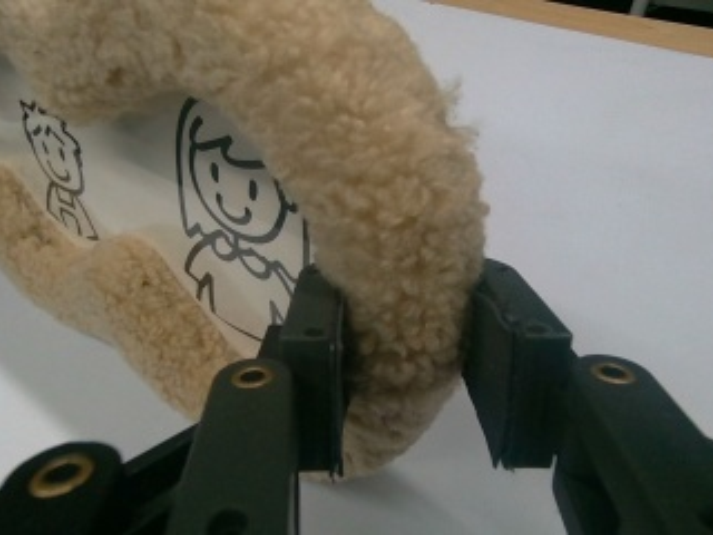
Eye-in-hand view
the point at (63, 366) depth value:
0.173 m
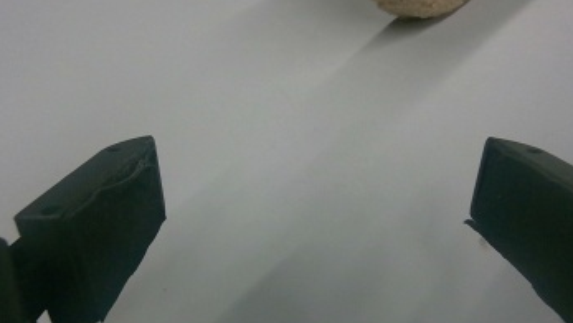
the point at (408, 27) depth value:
0.207 m
